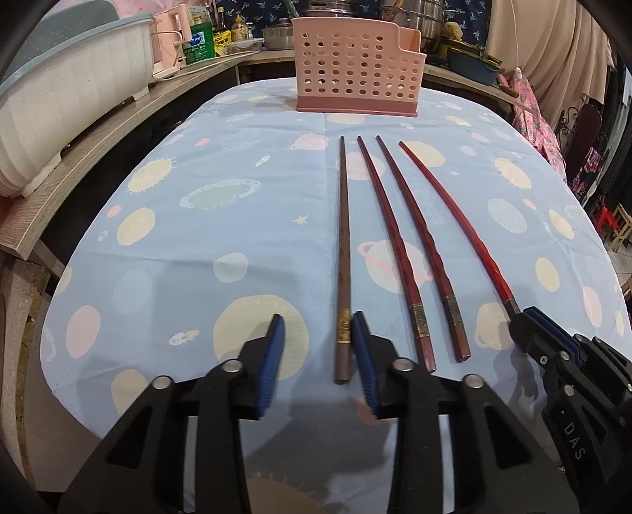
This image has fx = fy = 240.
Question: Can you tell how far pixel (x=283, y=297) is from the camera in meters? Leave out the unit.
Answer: 0.138

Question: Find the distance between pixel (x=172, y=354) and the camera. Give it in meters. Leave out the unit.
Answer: 0.115

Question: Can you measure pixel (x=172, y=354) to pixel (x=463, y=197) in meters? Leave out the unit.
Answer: 0.256

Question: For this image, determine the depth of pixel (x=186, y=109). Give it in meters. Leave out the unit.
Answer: 0.476

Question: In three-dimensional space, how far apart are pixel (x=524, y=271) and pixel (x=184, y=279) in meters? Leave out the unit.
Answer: 0.256

